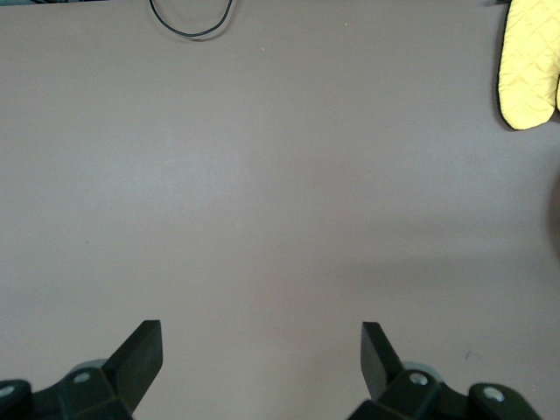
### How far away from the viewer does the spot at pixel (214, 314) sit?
640 mm.

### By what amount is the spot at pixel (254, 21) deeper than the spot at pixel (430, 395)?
513 mm.

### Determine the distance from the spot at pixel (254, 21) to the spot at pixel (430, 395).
658 mm.

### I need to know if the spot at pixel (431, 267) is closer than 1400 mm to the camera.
Yes.

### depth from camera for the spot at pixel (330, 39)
608 mm.

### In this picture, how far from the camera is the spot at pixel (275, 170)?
622 mm.

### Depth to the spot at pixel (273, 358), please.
642 mm.

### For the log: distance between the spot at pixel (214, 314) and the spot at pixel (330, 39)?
549 mm.

